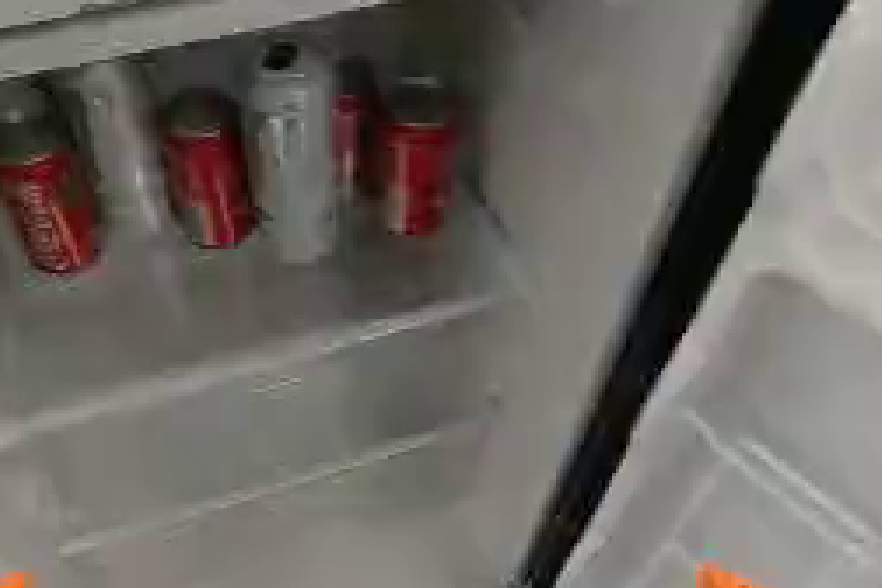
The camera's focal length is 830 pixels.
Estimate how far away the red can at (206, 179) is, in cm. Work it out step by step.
True size ≈ 10.9 cm
Opposite edges: (192, 89), (218, 247)
Size in pixels = sqrt((218 - 192)^2 + (247 - 89)^2) = 160 px
Depth = focal length * true size / size in pixels = 830 * 10.9 / 160 = 56.5 cm
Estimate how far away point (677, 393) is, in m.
0.407
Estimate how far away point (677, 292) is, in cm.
44.8
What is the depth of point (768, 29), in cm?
34.1
